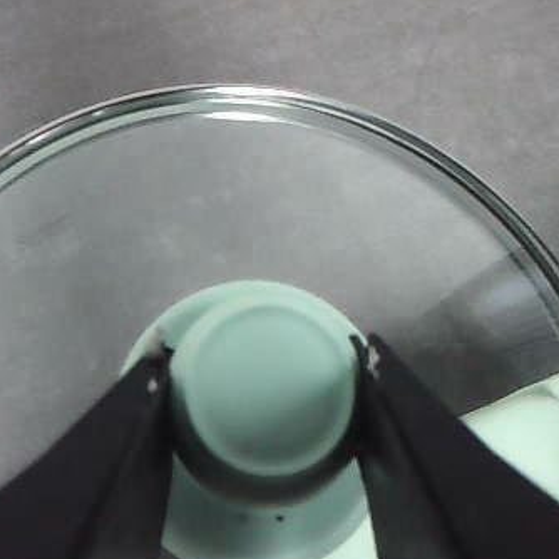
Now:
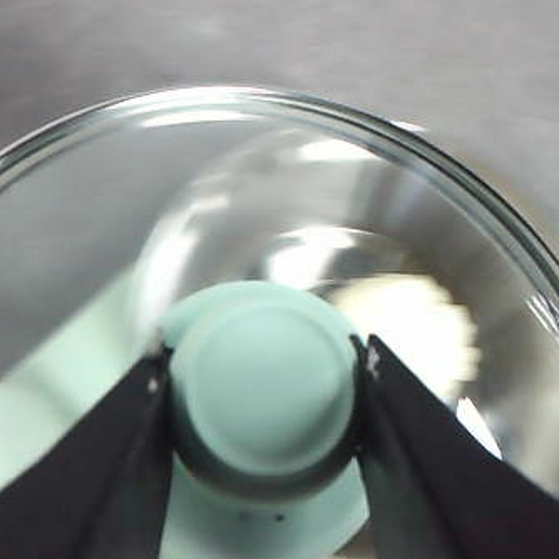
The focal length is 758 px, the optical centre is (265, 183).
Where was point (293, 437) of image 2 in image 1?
moved
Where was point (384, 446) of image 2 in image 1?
on the gripper
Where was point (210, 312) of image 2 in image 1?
moved
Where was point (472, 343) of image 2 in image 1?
out of view
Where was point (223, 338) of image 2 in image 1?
moved
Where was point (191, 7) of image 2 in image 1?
out of view
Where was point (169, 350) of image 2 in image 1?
on the gripper
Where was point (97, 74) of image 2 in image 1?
out of view
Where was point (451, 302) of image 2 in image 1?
out of view
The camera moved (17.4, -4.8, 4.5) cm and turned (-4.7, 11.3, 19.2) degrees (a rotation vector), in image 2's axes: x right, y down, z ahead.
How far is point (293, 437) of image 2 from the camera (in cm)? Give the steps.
Same point in image 1: it moved, so can't triangulate
Estimated depth ≈ 10.3 cm
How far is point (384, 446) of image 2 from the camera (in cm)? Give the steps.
Same point in image 1: it moves with the camera, so can't triangulate
Estimated depth ≈ 9.8 cm
